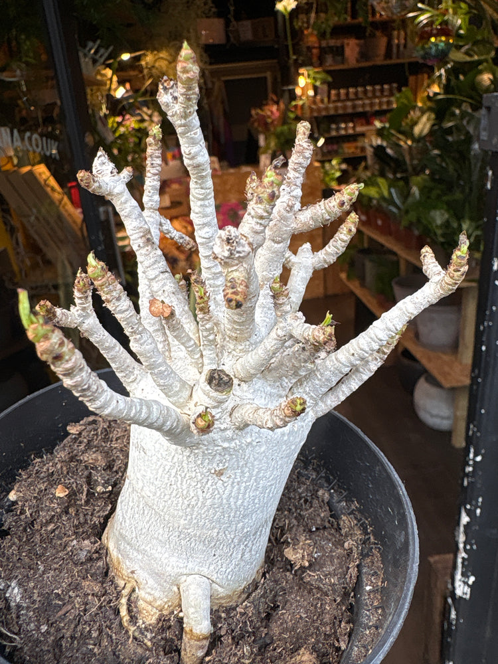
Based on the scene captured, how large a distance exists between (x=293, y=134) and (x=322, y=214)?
7.32ft

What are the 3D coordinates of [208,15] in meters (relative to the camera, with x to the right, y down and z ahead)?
(-0.16, -1.26, 2.09)

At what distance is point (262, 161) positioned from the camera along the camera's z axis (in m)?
2.65

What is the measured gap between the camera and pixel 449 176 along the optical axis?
1757 millimetres

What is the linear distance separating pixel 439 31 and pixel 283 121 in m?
0.97

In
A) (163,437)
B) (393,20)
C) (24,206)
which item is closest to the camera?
(163,437)

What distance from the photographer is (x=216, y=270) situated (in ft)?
1.83

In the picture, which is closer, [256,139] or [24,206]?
[24,206]

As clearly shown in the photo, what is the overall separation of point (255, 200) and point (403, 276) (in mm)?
1847

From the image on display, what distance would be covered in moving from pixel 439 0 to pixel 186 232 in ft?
4.64

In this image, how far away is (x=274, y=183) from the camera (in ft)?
1.24

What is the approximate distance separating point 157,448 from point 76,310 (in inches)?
7.5

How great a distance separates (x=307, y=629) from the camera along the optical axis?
25.5 inches

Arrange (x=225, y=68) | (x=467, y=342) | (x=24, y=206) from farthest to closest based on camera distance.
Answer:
(x=225, y=68) > (x=467, y=342) > (x=24, y=206)

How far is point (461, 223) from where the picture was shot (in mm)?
1696

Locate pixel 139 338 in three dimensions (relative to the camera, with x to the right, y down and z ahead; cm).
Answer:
(-10, 1, 47)

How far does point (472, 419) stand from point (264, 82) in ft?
8.09

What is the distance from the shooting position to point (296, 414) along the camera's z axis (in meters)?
0.40

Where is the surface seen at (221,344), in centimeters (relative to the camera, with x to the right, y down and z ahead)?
(-3, 1, 59)

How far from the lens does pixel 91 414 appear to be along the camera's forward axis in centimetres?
91

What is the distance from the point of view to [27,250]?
1.47m

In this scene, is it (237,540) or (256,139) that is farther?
(256,139)

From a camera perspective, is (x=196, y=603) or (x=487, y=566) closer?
(x=196, y=603)
